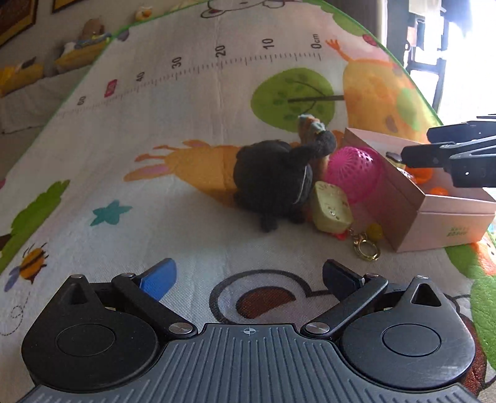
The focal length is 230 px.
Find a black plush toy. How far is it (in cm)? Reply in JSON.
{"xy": [273, 177], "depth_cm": 20.0}
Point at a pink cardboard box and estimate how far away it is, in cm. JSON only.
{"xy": [440, 214], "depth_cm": 16.8}
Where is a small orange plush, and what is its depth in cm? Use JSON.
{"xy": [310, 127], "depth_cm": 22.5}
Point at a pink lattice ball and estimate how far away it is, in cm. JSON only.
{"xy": [353, 174], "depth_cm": 22.4}
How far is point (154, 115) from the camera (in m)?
0.43
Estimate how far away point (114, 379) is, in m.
0.04
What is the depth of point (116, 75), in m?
0.46
